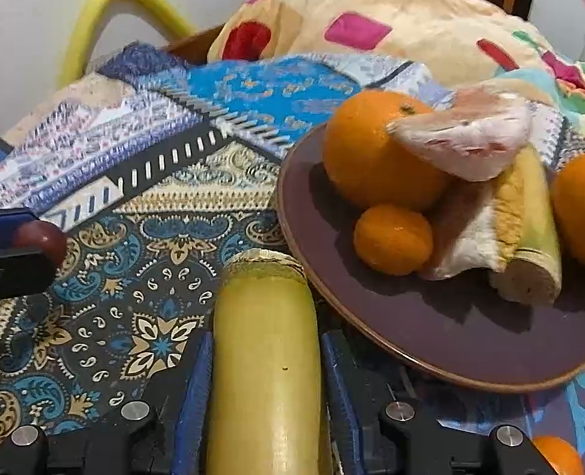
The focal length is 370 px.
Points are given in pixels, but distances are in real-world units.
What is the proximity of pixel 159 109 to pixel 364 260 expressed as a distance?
0.674ft

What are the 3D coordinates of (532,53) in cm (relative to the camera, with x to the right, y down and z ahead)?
(49.3, -37.3, 57.0)

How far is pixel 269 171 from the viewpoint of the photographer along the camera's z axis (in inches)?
8.44

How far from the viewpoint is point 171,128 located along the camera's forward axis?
0.25m

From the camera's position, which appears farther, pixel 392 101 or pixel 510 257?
pixel 392 101

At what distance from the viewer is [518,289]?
0.456 ft

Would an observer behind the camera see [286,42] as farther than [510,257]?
Yes

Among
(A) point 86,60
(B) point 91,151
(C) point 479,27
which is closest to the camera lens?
(B) point 91,151

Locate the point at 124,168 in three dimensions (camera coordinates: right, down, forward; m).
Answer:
(-0.104, -0.044, 0.213)

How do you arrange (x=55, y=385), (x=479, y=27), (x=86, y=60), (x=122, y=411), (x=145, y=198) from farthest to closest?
(x=86, y=60) → (x=479, y=27) → (x=145, y=198) → (x=55, y=385) → (x=122, y=411)

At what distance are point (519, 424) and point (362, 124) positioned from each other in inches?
5.67

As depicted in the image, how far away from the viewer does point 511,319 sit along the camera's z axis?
0.14 metres

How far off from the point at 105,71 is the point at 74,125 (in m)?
0.35

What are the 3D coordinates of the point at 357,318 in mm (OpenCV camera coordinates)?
(23, 28, 125)

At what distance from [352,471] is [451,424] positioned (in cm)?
7.4

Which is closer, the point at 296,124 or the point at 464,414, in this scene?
the point at 464,414

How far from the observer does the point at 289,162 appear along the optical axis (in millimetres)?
187

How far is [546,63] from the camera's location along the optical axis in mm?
598

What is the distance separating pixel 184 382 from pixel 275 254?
0.06m

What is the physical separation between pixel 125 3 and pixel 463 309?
4.320 ft

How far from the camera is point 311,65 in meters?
0.41

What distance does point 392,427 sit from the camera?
72mm

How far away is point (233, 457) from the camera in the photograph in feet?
0.27
